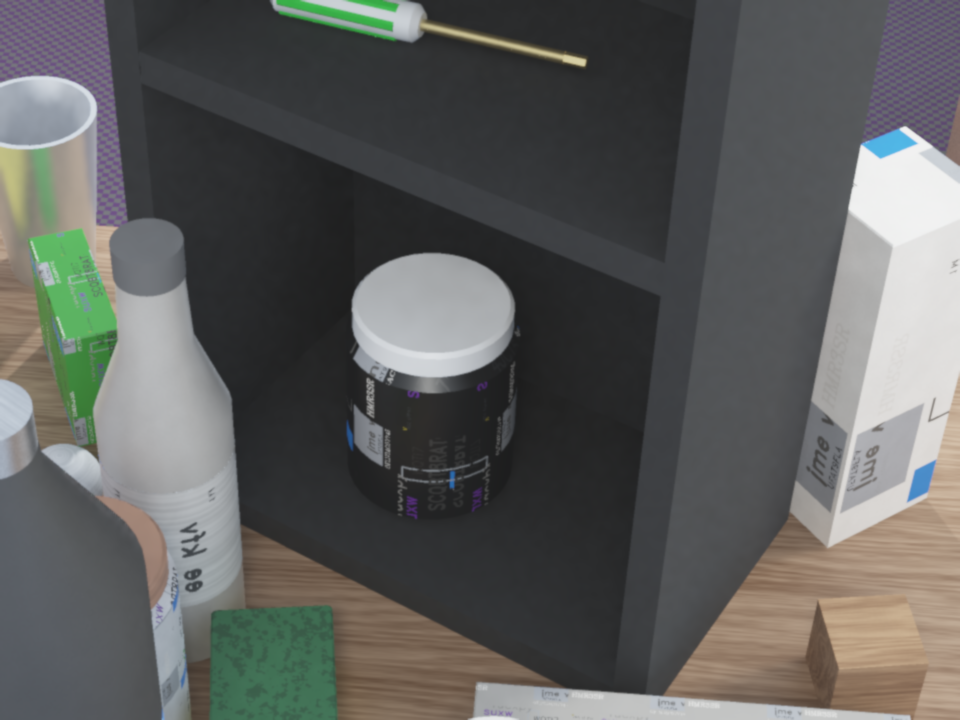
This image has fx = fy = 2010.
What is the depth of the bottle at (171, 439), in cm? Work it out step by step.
True size ≈ 5.9 cm
Opposite edges: (97, 445), (233, 435)
Size in the image = √((233 − 97)² + (445 − 435)²) = 136 px
Distance from the camera = focal length × true size / size in the image = 2010 × 5.9 / 136 = 87.2 cm
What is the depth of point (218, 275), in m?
0.979
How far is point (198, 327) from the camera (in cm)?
98.1
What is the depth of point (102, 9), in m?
2.805
